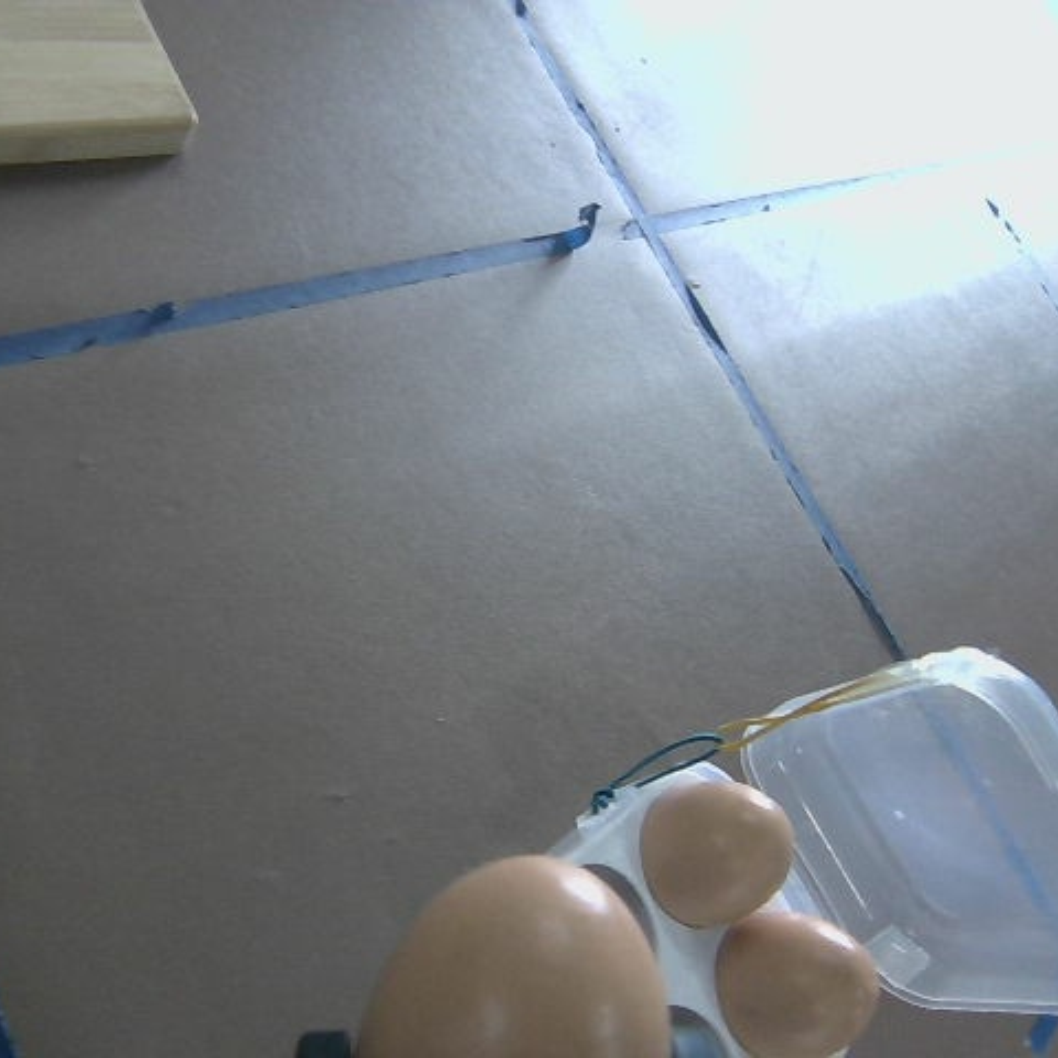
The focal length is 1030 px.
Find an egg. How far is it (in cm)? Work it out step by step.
Location: (527, 964)
Edge pixels: (391, 956), (653, 956)
Span in the image = 653 - 391 = 262 px
True span ≈ 4.1 cm
Distance = focal length × true span / span in the image = 1030 × 4.1 / 262 = 16.1 cm
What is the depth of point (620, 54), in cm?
57.2
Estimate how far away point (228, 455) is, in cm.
32.7
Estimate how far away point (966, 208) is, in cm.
73.0
